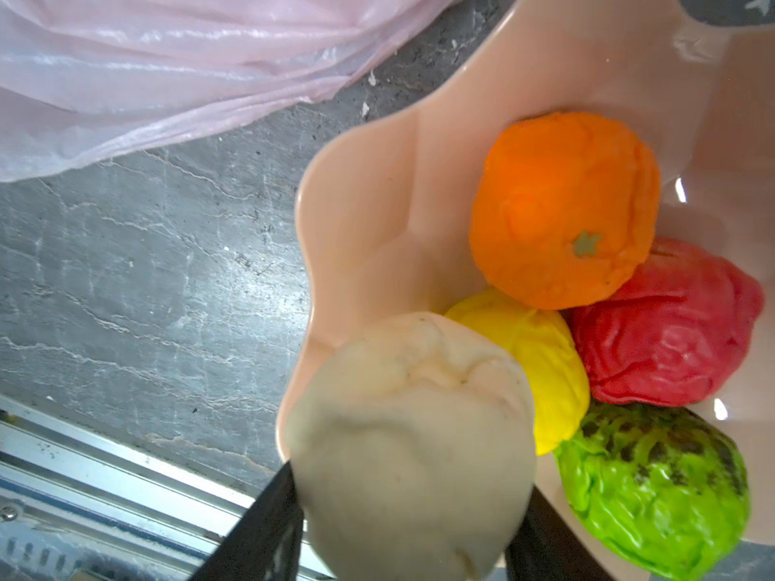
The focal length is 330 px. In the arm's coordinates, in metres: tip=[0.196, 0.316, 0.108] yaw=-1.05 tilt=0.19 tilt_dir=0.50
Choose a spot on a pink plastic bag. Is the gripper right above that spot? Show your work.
Pink plastic bag: pixel (91, 81)
Where the gripper would land: (401, 332)
Offset right in the image ≈ -0.098 m
Offset up in the image ≈ 0.106 m
Image right, in the arm's axes = (cos(yaw), sin(yaw)) = (cos(-1.05), sin(-1.05)) = (0.498, -0.867)
Image up, in the arm's axes = (-sin(yaw), cos(yaw)) = (0.867, 0.498)
Move = offset right × image right + offset up × image up = -0.098 × (0.498, -0.867) + 0.106 × (0.867, 0.498) = (0.043, 0.138) m
New position = tip + move = (0.196, 0.316) + (0.043, 0.138) = (0.239, 0.454) m
Length of the move = √(0.043² + 0.138²) = 0.145 m
Lined up (within 0.02 m)? 0.145 ≥ 0.02, so no
